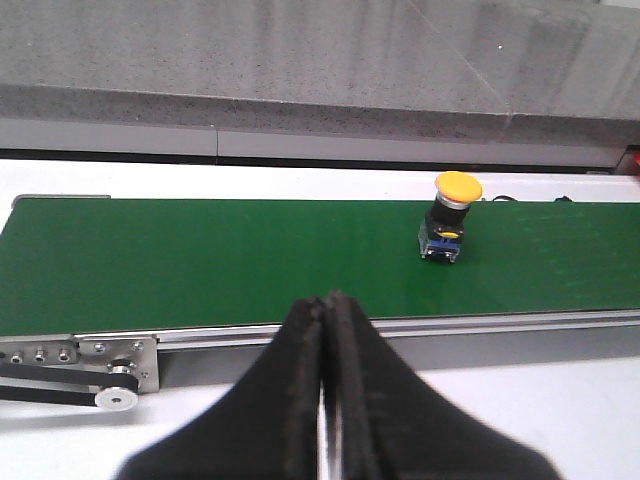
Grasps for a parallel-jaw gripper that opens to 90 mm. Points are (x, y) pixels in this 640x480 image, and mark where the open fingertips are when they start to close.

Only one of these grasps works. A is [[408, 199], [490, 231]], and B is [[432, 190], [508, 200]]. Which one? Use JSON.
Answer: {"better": "A", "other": "slips"}

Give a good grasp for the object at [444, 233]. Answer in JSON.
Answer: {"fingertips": [[415, 201], [484, 224]]}

